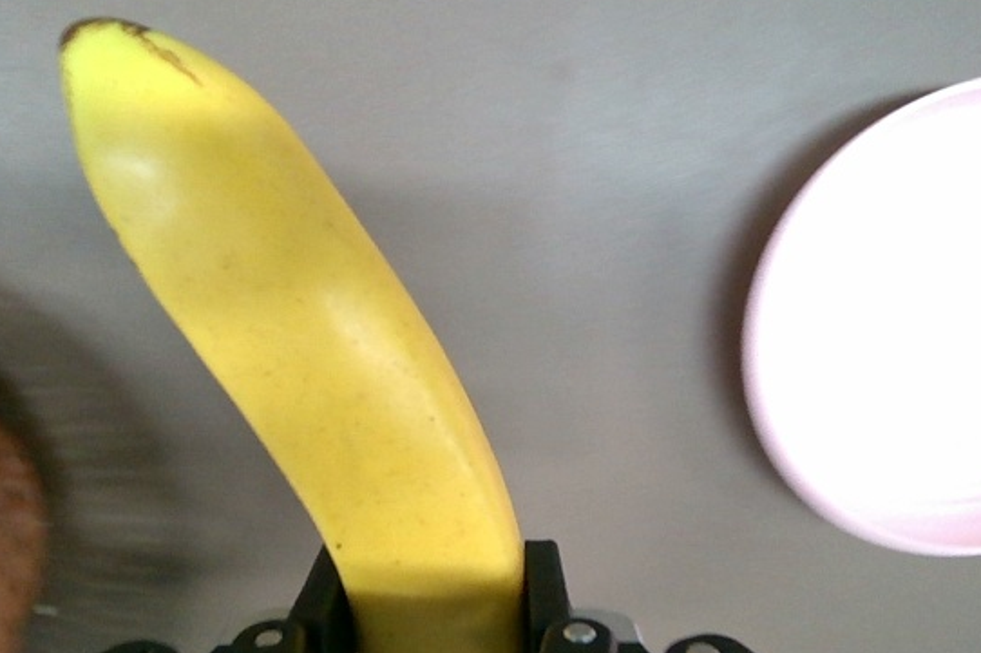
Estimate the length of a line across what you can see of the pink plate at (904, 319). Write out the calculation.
Actual size ≈ 18.2 cm
Edge pixels: (902, 109), (902, 548)
Apparent size = 548 − 109 = 439 px
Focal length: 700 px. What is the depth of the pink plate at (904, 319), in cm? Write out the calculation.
Depth = focal length × actual size / apparent size = 700 × 18.2 / 439 = 29.0 cm
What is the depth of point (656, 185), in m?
0.29
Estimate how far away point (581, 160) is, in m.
0.29
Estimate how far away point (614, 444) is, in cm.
31.2
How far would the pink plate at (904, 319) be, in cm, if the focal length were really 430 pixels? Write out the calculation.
Depth = focal length × actual size / apparent size = 430 × 18.2 / 439 = 17.8 cm
